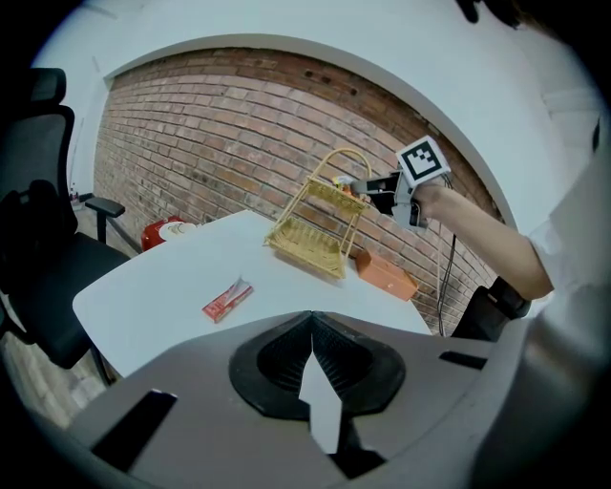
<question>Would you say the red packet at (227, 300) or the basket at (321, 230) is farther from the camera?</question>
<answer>The basket.</answer>
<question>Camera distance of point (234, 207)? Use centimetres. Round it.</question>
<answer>59 centimetres.</answer>
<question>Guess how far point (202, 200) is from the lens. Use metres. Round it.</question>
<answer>0.59 metres.</answer>
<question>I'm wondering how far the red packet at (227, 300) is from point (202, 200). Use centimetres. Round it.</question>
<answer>62 centimetres.</answer>
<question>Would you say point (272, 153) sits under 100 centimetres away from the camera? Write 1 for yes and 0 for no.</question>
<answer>1</answer>
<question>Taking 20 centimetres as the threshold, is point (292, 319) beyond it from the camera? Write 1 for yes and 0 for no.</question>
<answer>0</answer>
